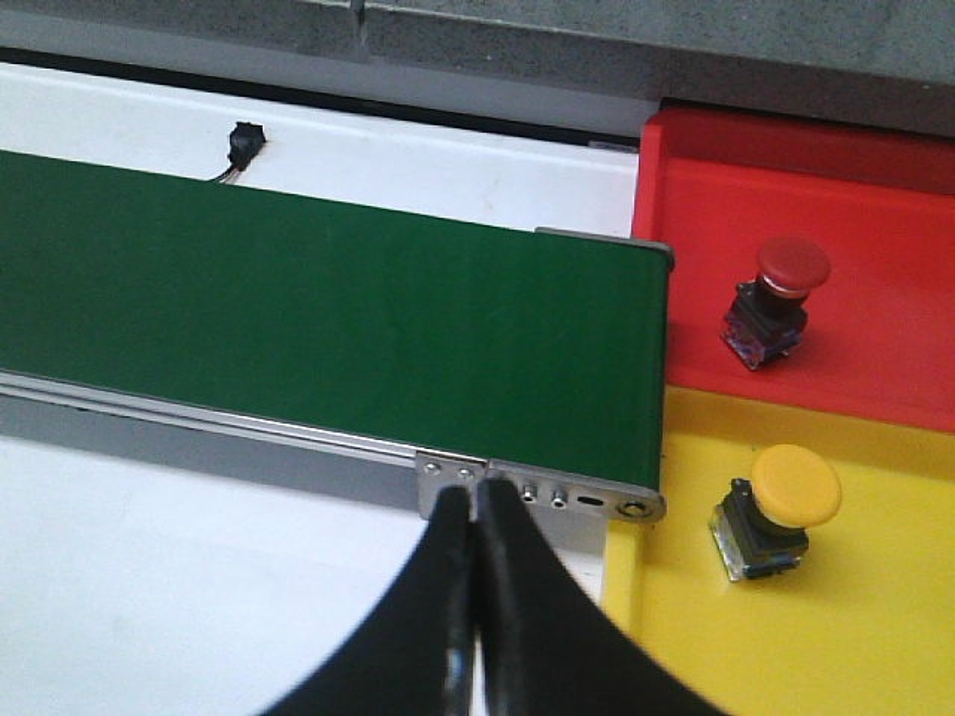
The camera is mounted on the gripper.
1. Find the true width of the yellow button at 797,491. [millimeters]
Approximately 37 millimeters
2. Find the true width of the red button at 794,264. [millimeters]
Approximately 37 millimeters
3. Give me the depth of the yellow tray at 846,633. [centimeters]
Approximately 35.2 centimeters
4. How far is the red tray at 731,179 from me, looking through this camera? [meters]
Approximately 0.548 meters
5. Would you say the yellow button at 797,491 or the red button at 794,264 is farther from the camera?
The red button
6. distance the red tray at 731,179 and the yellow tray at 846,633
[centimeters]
Approximately 32.5 centimeters
